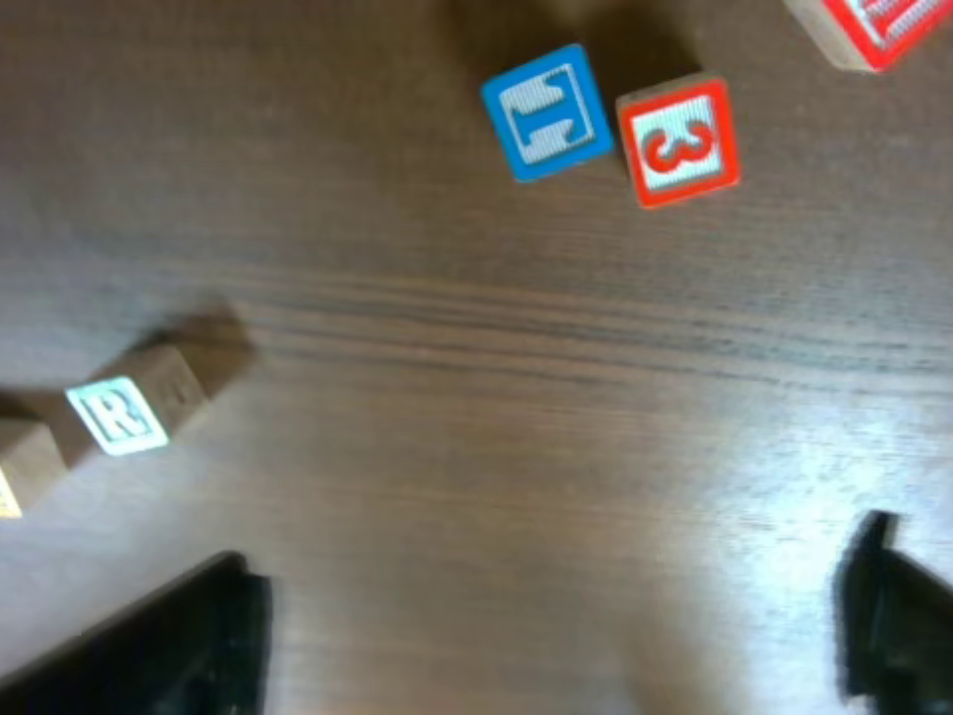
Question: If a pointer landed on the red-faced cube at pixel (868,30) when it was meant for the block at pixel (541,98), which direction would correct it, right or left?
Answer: Left

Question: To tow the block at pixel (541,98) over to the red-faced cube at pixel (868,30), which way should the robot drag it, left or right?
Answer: Right

